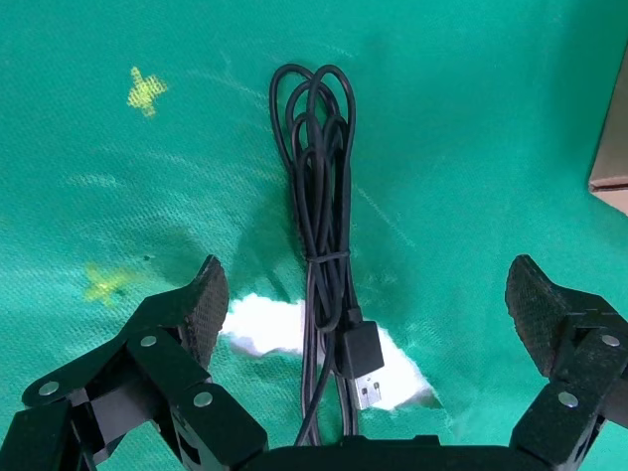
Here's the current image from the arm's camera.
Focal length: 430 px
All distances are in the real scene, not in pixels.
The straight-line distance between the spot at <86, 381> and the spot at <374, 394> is twelve centimetres.
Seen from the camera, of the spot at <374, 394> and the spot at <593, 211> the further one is the spot at <593, 211>.
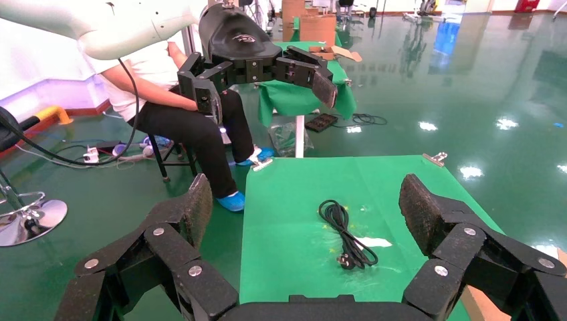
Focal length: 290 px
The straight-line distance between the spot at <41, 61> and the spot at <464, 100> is three hundred sixty-six centimetres.
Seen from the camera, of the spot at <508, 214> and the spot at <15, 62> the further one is the spot at <15, 62>.
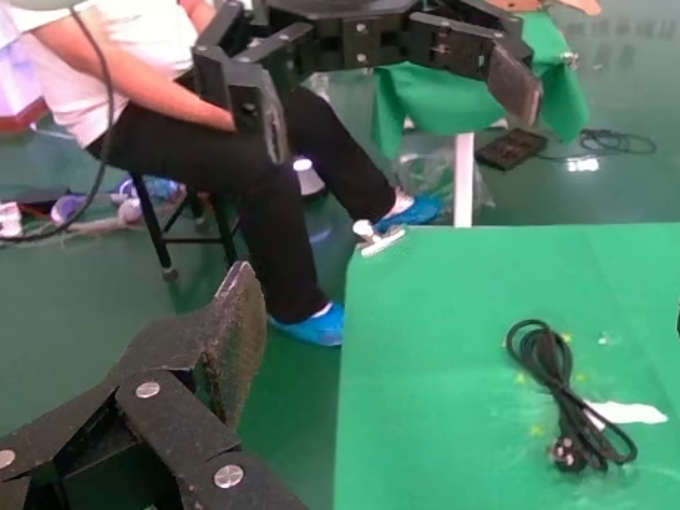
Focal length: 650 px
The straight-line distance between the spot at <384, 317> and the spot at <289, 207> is sixty centimetres.
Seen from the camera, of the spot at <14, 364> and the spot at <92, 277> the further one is the spot at <92, 277>.
